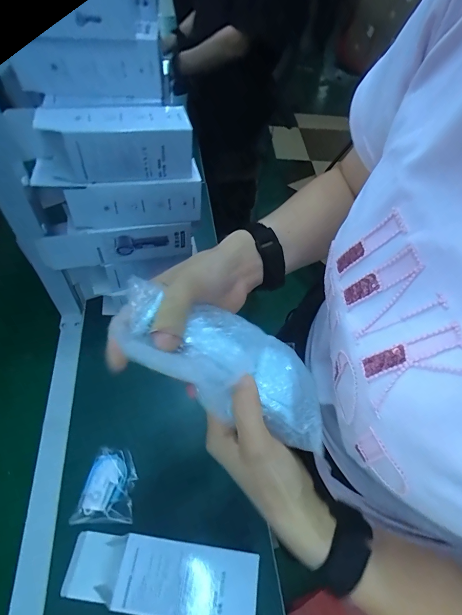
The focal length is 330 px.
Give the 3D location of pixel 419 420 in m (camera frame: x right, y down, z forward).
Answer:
(0.094, 0.056, 0.164)

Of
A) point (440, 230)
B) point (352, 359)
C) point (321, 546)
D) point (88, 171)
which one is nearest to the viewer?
point (440, 230)

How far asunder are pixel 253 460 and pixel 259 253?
0.182 meters

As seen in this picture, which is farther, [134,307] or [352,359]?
[134,307]

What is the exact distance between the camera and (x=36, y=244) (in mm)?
480

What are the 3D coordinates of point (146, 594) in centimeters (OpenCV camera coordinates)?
(-9.6, 32.5, 37.2)

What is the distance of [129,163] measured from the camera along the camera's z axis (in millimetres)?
440

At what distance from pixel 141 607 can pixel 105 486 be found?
0.154m

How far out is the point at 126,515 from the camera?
457 mm

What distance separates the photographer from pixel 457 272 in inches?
6.79

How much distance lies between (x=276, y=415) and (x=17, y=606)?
0.452 metres

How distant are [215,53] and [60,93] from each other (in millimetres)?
695

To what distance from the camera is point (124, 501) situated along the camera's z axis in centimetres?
46.3

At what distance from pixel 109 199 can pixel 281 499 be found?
425 millimetres

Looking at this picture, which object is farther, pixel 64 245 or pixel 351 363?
pixel 64 245

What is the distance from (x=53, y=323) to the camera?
91.7cm

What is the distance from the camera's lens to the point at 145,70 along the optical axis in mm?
464

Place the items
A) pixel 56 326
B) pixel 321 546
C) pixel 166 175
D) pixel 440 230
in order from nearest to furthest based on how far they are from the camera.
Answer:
pixel 440 230
pixel 321 546
pixel 166 175
pixel 56 326

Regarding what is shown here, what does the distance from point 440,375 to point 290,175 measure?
1907 millimetres

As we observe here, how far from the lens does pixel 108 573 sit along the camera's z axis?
0.429 metres

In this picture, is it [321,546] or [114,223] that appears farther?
[114,223]

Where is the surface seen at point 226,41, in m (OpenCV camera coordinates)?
(-0.014, -0.762, 0.938)

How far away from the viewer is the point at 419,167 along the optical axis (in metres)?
0.188
